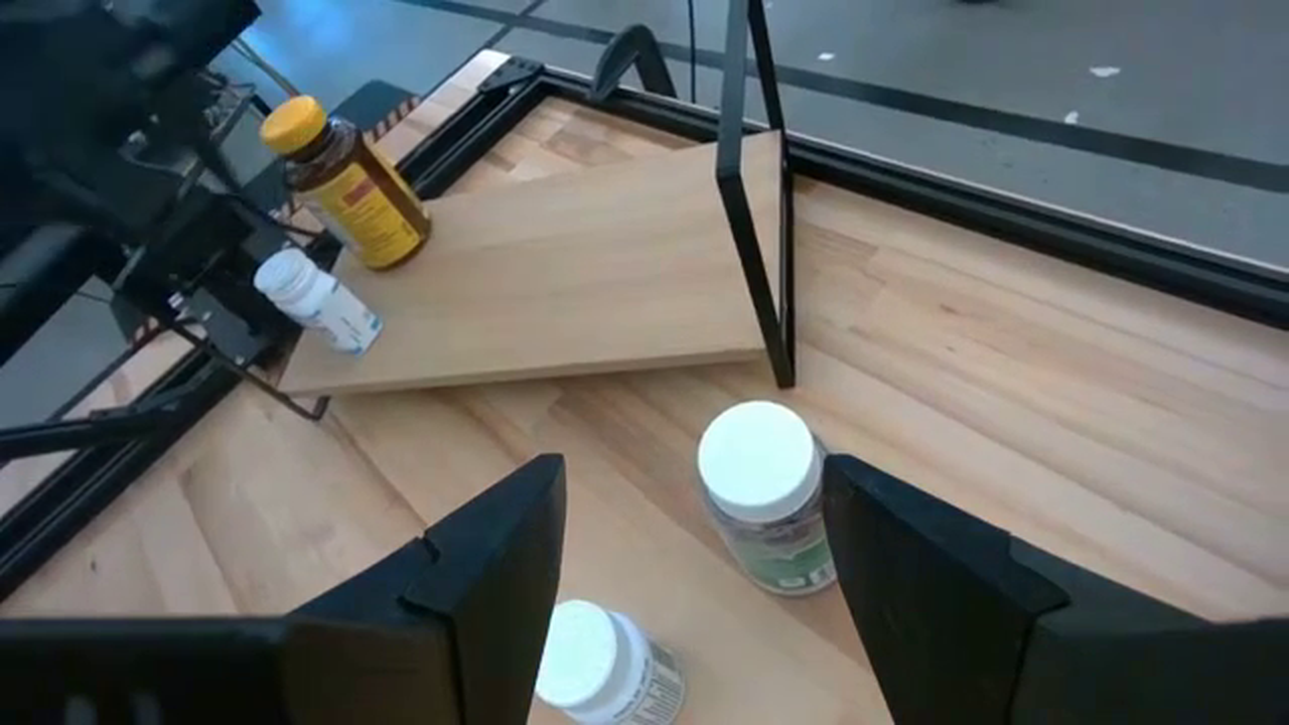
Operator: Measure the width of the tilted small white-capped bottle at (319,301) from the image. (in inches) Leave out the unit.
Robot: 1.7
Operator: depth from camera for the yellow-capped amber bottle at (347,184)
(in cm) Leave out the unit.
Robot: 49.2
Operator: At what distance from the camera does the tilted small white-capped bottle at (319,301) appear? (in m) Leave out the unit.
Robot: 0.470
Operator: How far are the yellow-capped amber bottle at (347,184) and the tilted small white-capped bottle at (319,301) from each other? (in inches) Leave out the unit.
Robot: 3.7
